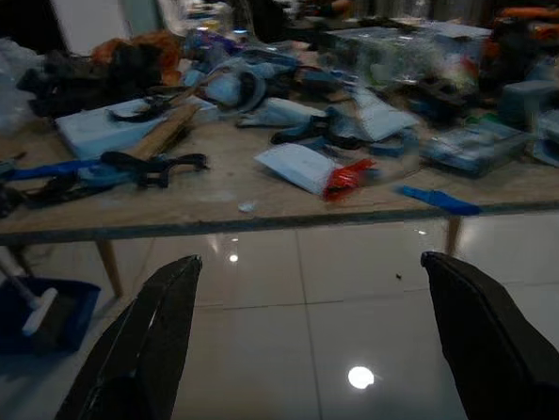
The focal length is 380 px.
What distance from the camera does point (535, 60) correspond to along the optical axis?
18.76 inches

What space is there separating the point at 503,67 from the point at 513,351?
53.5cm

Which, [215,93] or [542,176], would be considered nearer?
[542,176]

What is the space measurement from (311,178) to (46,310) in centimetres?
96.5

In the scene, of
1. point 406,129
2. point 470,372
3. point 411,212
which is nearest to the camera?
point 470,372

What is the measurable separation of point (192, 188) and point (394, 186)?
0.189m

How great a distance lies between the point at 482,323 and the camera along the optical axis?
7.8cm

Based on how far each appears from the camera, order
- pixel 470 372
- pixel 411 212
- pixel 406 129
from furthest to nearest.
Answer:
pixel 406 129, pixel 411 212, pixel 470 372

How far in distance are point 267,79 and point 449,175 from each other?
0.302m

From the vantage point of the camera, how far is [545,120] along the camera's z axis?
0.388m

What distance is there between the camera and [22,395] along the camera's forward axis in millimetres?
963

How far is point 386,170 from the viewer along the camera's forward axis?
36.7 centimetres

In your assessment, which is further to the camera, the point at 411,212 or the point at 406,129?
the point at 406,129

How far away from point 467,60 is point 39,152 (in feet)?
2.044

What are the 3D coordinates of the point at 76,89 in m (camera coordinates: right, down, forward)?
(-0.292, -0.173, 0.553)

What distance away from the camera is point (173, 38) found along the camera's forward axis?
2.322 ft

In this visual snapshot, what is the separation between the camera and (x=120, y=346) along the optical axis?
71 millimetres

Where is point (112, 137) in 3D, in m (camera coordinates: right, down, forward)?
(-0.204, -0.088, 0.469)

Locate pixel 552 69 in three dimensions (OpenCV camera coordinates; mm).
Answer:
(344, -177, 479)

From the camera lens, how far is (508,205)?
0.323 m

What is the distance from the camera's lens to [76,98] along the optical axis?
1.785 feet

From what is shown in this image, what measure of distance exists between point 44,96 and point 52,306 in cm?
70.8
